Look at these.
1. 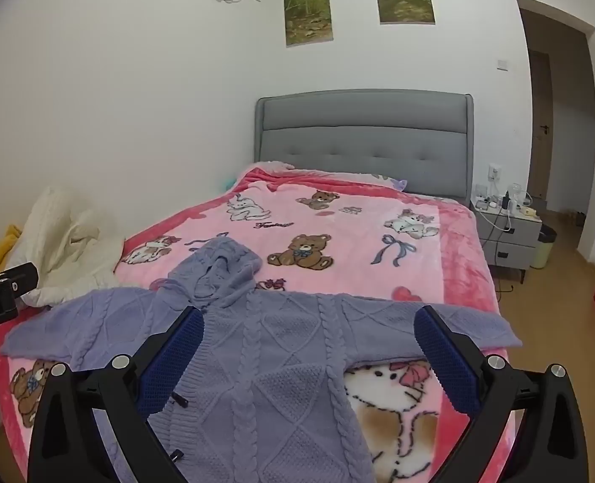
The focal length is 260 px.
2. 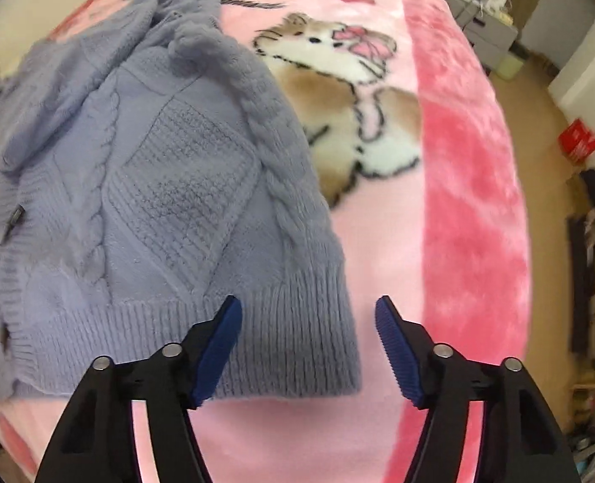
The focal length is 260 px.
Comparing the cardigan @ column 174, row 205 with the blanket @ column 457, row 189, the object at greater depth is the blanket.
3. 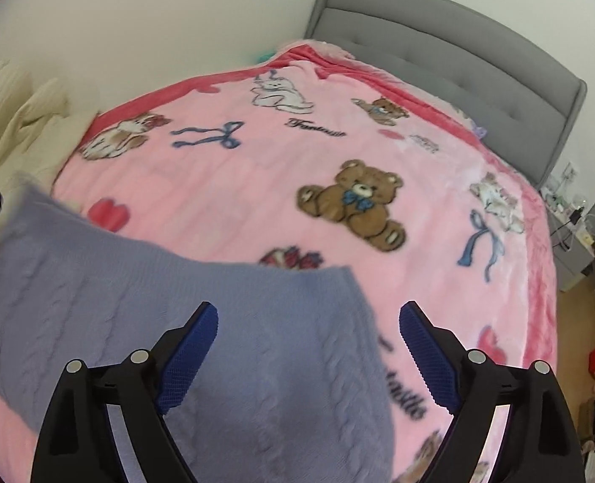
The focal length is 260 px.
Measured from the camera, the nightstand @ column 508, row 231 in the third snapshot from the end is 1.15 m away.
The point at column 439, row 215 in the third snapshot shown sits 0.46 m from the camera.
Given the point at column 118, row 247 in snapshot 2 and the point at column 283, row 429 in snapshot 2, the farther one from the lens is the point at column 118, row 247 in snapshot 2.
